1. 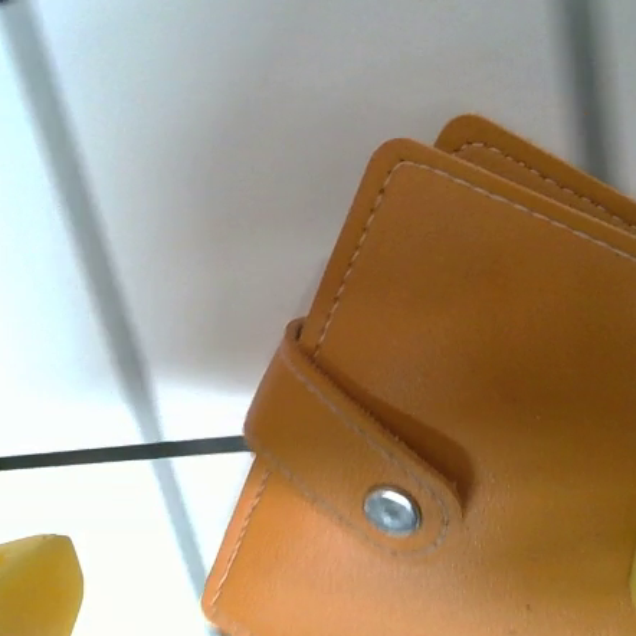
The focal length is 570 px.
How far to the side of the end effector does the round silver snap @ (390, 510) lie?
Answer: Right by 6 mm
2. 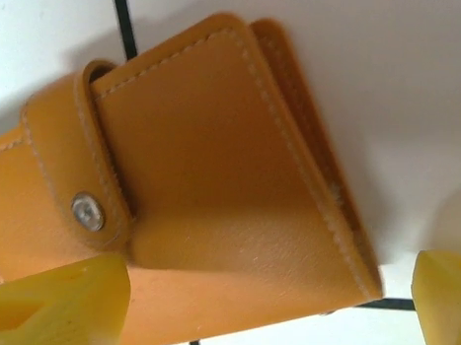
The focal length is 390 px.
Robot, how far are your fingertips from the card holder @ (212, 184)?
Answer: Around 25 mm
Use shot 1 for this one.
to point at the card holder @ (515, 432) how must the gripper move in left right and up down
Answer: Right by 24 mm, then up by 23 mm
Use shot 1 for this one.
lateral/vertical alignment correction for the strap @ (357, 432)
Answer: Right by 0 mm, then up by 22 mm
